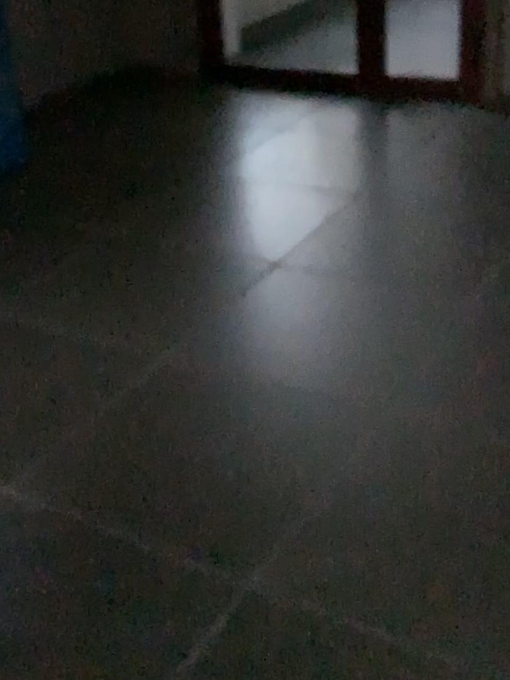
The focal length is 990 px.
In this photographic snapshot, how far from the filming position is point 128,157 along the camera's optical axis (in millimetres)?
4463

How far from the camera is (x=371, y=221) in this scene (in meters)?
3.66

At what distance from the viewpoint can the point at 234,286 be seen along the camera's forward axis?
3.30 m

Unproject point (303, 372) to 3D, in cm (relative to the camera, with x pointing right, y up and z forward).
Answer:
(13, -9, 280)

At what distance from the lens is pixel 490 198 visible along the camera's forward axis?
3.77m

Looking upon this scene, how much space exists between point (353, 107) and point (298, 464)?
2875 millimetres

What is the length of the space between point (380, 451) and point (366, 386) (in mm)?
288

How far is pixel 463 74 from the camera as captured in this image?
4840mm

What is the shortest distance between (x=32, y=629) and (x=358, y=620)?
0.64 metres

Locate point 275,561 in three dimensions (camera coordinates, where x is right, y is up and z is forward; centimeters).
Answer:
(4, -46, 217)

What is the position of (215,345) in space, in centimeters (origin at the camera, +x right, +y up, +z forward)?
(-12, -2, 297)

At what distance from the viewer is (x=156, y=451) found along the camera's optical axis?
2.54 meters

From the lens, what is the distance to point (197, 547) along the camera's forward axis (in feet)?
7.28

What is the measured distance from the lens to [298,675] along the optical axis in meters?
1.89

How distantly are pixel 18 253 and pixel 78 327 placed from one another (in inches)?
26.3

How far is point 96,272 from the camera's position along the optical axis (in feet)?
11.4
